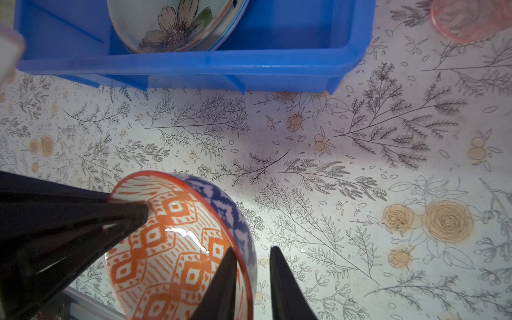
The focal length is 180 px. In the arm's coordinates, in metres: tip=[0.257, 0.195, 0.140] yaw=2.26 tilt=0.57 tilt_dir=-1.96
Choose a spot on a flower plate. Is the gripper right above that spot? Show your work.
Flower plate: at (177, 31)
Going straight down, the gripper lands at: (250, 258)
Offset right in the image ~ -0.117 m
Offset up in the image ~ 0.193 m
Image right, in the arm's axes = (cos(yaw), sin(yaw)) = (cos(2.26), sin(2.26)) = (-0.636, 0.772)
Image up, in the arm's axes = (-sin(yaw), cos(yaw)) = (-0.772, -0.636)
Move = offset right * image right + offset up * image up = -0.117 * (-0.636, 0.772) + 0.193 * (-0.772, -0.636) = (-0.075, -0.213) m
Goal = tip + move = (0.257, 0.195) + (-0.075, -0.213) = (0.182, -0.018) m
Length of the move = sqrt((-0.075)**2 + (-0.213)**2) = 0.226 m
Lined up (within 0.02 m)? 0.226 >= 0.02, so no
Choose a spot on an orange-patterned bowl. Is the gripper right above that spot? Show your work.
Orange-patterned bowl: at (172, 249)
Going straight down, the gripper lands at: (250, 258)
Offset right in the image ~ -0.082 m
Offset up in the image ~ -0.022 m, ignoring height (the point only appears above the landing spot because of the viewpoint)
Image right, in the arm's axes = (cos(yaw), sin(yaw)) = (cos(2.26), sin(2.26)) = (-0.636, 0.772)
Image up, in the arm's axes = (-sin(yaw), cos(yaw)) = (-0.772, -0.636)
Move = offset right * image right + offset up * image up = -0.082 * (-0.636, 0.772) + (-0.022) * (-0.772, -0.636) = (0.069, -0.049) m
Goal = tip + move = (0.257, 0.195) + (0.069, -0.049) = (0.326, 0.146) m
Length of the move = sqrt(0.069**2 + (-0.049)**2) = 0.085 m
Lined up (within 0.02 m)? 0.085 >= 0.02, so no
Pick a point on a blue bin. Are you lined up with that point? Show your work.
Blue bin: at (193, 67)
Going straight down, the gripper lands at: (250, 258)
Offset right in the image ~ -0.056 m
Offset up in the image ~ 0.116 m
Image right, in the arm's axes = (cos(yaw), sin(yaw)) = (cos(2.26), sin(2.26)) = (-0.636, 0.772)
Image up, in the arm's axes = (-sin(yaw), cos(yaw)) = (-0.772, -0.636)
Move = offset right * image right + offset up * image up = -0.056 * (-0.636, 0.772) + 0.116 * (-0.772, -0.636) = (-0.054, -0.117) m
Goal = tip + move = (0.257, 0.195) + (-0.054, -0.117) = (0.203, 0.078) m
Length of the move = sqrt((-0.054)**2 + (-0.117)**2) = 0.129 m
Lined up (within 0.02 m)? 0.129 >= 0.02, so no
